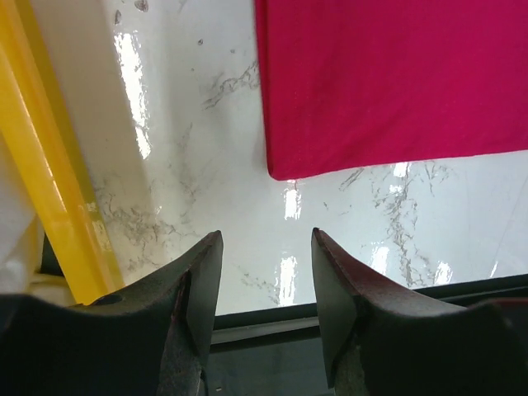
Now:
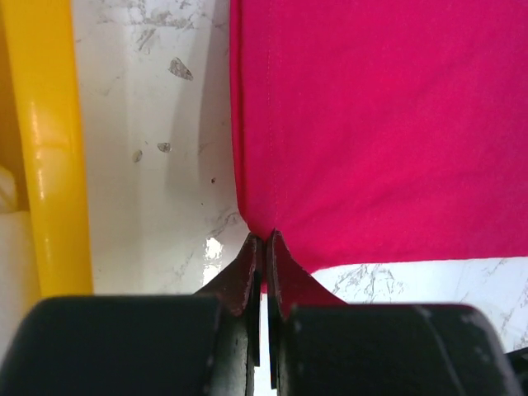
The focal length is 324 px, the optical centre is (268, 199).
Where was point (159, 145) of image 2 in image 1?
[136, 3]
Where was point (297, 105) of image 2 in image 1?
out of view
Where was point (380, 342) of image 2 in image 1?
on the gripper
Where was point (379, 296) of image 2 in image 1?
[416, 182]
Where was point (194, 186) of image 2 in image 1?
[180, 49]
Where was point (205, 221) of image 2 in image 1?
[199, 89]
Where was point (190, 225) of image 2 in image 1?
[184, 94]
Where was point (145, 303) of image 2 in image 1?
on the gripper
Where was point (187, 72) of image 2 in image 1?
out of view
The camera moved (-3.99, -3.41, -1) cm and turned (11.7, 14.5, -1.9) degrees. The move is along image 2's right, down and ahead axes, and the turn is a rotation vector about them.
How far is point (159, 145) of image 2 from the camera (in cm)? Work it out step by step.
In image 1: (136, 3)
Lens distortion: small
Corrected for the turn = (136, 3) rotated by (-11.7, -14.5, 1.9) degrees = (54, 59)
Shift in x = 54 − 159 = -105 px
Pixels from centre = 54 − 268 = -214 px
Depth = (focal length × move right − pixels from centre × move ahead) / shift = (324 × (-3.99) − (-214) × (-1)) / (-105) = (-1292.76 − 214) / (-105) = -1506.76 / (-105) = 14.4 cm
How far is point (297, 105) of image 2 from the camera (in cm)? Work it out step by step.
In image 1: out of view, so can't triangulate
Depth ≈ 16.3 cm
